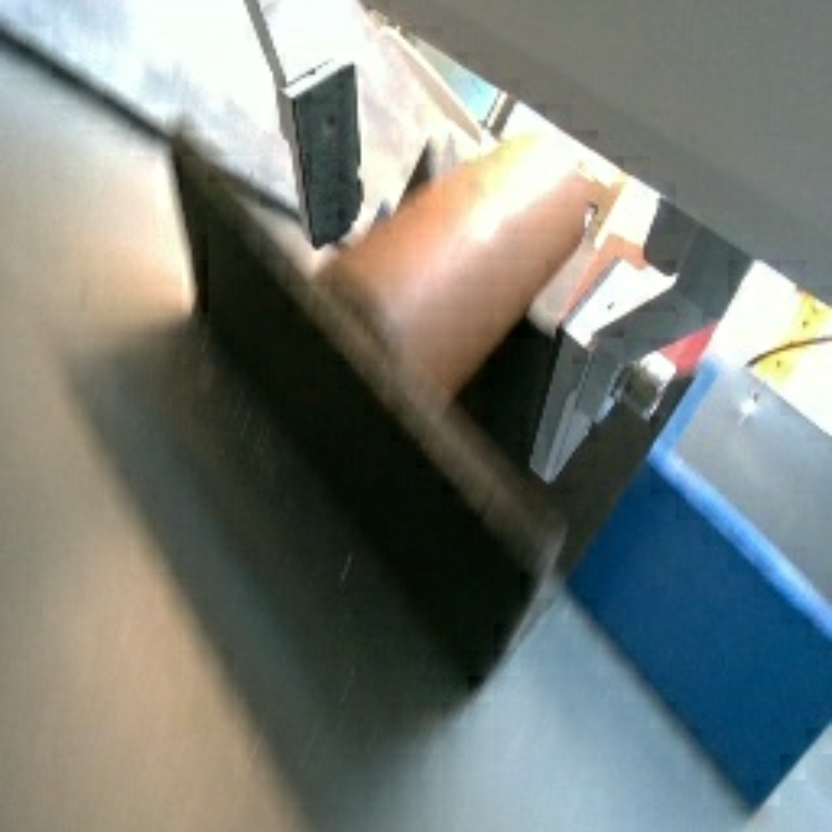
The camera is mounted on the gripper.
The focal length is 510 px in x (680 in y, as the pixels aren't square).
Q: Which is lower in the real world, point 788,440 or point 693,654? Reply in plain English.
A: Point 693,654 is lower.
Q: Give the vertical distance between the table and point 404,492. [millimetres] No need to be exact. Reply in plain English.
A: Its height is 21 mm.
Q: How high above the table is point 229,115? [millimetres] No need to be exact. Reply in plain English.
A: Its height is 26 mm.
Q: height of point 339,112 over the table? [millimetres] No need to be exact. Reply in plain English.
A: It's 62 mm up.
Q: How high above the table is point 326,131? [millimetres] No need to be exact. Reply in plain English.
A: Its height is 56 mm.
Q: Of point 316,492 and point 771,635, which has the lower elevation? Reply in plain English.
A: It's point 316,492.
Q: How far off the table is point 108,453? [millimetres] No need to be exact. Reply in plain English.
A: Its height is 0 mm.
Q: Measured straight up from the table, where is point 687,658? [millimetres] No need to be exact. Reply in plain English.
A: Its height is 16 mm.
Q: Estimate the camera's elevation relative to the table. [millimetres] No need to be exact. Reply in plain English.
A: It's 58 mm up.
